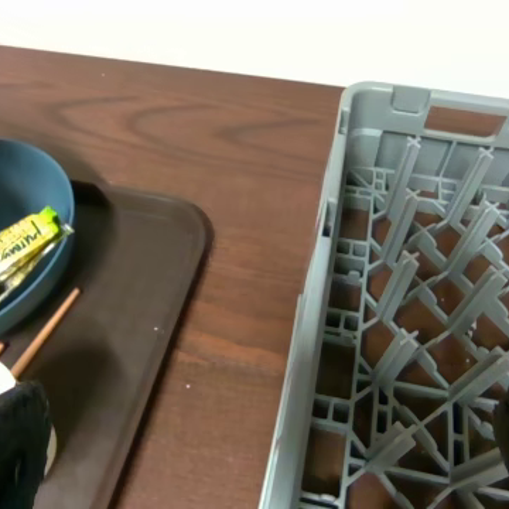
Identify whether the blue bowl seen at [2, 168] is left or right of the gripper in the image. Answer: left
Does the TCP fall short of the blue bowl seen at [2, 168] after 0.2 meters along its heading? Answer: yes
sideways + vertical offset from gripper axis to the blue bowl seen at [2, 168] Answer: 0.237 meters to the left; 0.030 meters down
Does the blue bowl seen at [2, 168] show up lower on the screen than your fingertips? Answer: no
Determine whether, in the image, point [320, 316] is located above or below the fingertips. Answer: above
